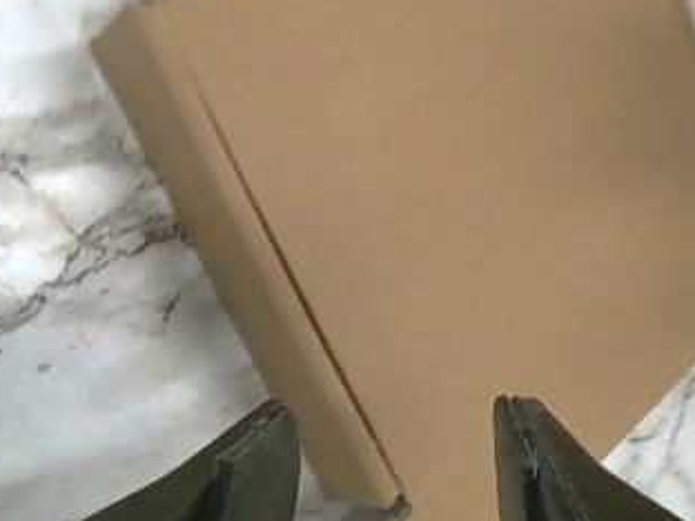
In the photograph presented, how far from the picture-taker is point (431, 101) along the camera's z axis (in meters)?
0.234

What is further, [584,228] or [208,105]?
[584,228]

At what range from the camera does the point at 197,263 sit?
22.7 centimetres

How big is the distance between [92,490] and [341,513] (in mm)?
69

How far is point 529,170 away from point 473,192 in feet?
0.077

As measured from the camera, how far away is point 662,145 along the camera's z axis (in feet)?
0.948

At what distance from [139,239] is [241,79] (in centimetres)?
4.7

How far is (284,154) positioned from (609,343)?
119 millimetres

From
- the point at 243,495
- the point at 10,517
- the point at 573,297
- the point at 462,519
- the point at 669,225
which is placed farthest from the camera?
the point at 669,225

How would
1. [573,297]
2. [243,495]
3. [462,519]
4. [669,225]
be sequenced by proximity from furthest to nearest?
[669,225], [573,297], [462,519], [243,495]

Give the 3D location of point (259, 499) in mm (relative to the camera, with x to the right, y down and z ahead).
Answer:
(-12, 32, 118)

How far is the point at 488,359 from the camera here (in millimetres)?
232

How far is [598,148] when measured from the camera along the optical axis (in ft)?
0.884

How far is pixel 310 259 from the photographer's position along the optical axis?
0.208 metres

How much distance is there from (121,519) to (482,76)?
0.182 meters

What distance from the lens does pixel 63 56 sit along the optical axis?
0.706ft

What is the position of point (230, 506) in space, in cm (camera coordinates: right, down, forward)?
(-1.3, 2.8, 10.1)

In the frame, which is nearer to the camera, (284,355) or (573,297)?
(284,355)

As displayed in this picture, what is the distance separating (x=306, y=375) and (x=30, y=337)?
0.062 meters

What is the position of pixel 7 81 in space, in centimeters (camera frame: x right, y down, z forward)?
(-7.6, -4.0, 20.7)

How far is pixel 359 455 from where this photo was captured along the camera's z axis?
20.9cm

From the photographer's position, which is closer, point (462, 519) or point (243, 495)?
point (243, 495)

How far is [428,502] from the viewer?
0.216m
